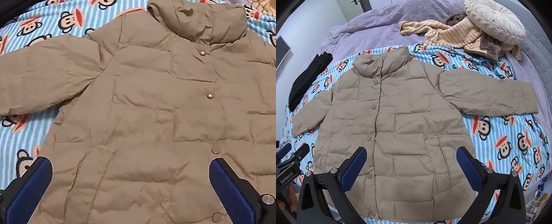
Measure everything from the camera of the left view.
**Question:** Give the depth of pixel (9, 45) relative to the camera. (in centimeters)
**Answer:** Around 37.8 cm

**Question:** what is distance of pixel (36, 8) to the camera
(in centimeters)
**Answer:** Around 43.4 cm

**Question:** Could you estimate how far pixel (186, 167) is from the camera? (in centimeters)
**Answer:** Around 24.2 cm

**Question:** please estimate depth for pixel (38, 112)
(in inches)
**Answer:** Around 12.6 in

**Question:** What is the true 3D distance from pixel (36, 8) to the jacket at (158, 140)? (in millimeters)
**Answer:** Around 505 mm

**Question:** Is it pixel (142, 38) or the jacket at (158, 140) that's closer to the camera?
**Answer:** The jacket at (158, 140)

